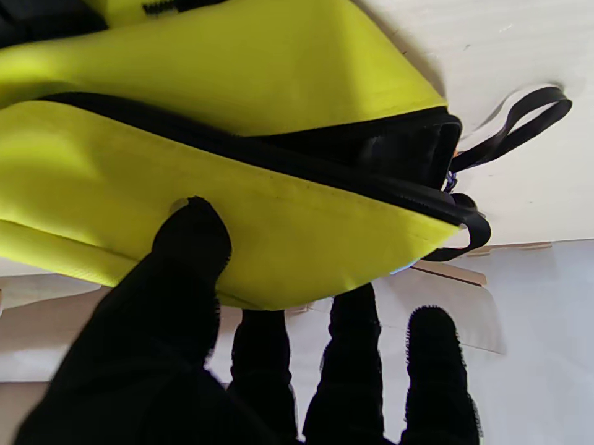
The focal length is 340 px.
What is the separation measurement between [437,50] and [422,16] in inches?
0.84

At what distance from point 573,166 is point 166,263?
0.978 feet

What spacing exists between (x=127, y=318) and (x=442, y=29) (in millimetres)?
156

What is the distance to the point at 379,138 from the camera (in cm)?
14.0

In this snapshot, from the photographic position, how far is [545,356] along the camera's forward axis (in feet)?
1.521

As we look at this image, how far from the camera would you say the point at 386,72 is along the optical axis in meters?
0.133

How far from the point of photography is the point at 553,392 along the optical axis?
0.448 m

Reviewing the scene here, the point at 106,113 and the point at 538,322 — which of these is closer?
the point at 106,113

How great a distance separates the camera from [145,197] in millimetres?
122

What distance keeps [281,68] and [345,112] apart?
0.100ft

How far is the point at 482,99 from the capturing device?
186mm

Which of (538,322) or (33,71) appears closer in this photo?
(33,71)

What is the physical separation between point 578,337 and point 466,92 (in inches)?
18.09

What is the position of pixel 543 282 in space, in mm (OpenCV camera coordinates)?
(343, 84, 493)

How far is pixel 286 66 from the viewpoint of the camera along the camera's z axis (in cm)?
13.4

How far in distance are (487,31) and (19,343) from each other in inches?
27.97

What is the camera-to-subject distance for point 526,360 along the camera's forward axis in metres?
0.464

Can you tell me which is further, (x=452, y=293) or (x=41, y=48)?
(x=452, y=293)

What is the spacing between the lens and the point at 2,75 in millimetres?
118

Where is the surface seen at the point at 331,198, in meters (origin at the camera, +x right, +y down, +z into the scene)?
(0.012, -0.008, 0.121)

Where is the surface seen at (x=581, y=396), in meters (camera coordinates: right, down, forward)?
(0.359, 0.220, 0.444)
